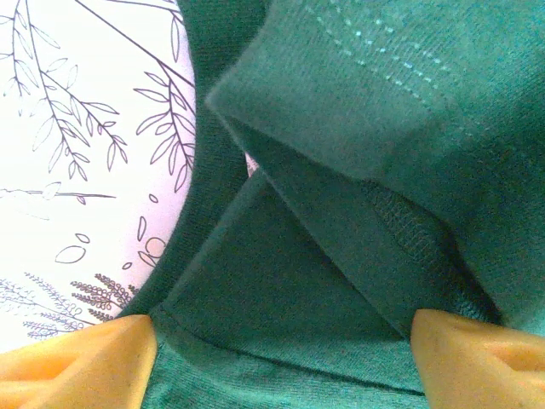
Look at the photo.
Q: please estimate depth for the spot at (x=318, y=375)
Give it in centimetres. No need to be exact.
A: Around 10 centimetres.
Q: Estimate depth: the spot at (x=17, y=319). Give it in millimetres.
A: The spot at (x=17, y=319) sits about 95 millimetres away.
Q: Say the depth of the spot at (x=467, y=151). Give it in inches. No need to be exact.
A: Its depth is about 3 inches.
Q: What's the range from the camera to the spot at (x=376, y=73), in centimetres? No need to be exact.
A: The camera is 7 centimetres from the spot at (x=376, y=73).
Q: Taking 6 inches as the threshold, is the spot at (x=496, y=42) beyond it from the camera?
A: no
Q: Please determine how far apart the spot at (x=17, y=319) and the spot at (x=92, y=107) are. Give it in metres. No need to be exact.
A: About 0.07 metres apart.
